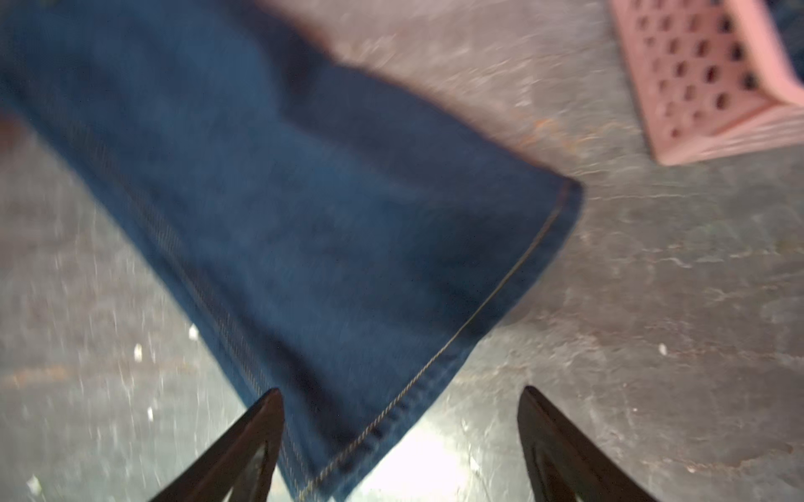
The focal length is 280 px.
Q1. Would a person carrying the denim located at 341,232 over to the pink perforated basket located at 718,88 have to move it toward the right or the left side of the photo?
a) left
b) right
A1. b)

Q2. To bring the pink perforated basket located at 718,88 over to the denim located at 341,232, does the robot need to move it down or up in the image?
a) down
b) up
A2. a)

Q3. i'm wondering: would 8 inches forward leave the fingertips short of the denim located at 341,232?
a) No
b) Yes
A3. a)

